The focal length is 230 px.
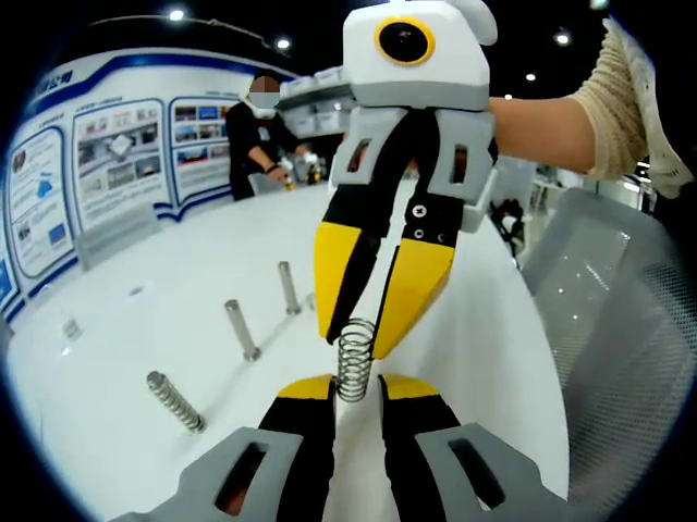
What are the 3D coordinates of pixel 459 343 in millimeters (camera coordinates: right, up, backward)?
(95, -68, -182)

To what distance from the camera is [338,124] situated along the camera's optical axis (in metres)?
2.219

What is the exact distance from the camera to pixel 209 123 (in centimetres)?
169.8

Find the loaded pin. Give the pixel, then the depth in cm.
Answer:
(175, 400), 9.4 cm

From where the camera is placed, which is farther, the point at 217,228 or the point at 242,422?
the point at 217,228

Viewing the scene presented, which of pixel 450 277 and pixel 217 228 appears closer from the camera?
pixel 450 277

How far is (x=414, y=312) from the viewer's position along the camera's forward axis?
76 mm

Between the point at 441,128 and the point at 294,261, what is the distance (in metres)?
0.300

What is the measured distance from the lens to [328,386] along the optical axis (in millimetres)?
96

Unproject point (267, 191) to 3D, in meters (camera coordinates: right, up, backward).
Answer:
(-0.519, 0.455, -1.298)

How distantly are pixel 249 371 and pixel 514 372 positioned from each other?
22.0 centimetres

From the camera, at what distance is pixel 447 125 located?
9.4 cm

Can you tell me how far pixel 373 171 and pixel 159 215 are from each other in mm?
2241

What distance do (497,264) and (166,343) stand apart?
1.491 feet

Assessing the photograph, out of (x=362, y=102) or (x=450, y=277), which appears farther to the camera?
(x=450, y=277)

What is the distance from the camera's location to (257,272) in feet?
1.085

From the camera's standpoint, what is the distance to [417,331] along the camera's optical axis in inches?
7.99

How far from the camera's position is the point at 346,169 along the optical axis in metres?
0.105
